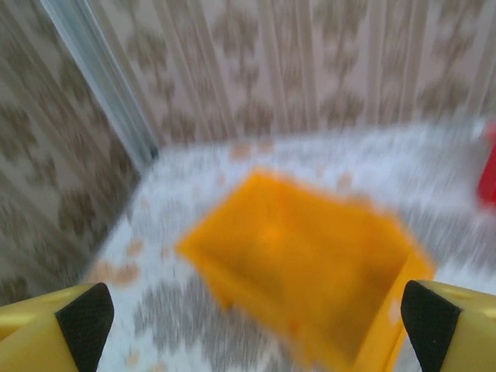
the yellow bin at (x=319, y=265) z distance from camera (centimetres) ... 30.2
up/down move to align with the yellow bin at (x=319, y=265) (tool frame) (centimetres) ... 13.1 down
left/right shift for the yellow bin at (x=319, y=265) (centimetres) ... 6.7 right
